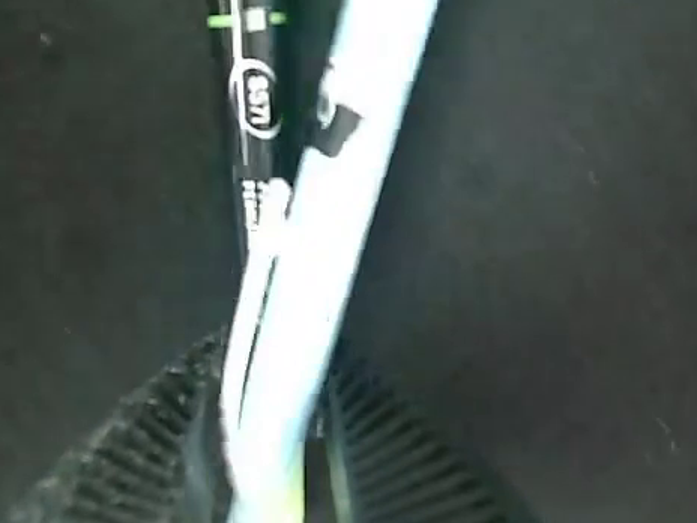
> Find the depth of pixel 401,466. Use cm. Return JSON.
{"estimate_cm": 9.8}
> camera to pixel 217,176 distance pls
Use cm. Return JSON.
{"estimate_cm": 11.5}
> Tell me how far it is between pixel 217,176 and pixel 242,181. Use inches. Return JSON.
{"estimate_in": 0.4}
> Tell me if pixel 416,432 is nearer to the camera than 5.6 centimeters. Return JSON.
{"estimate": false}
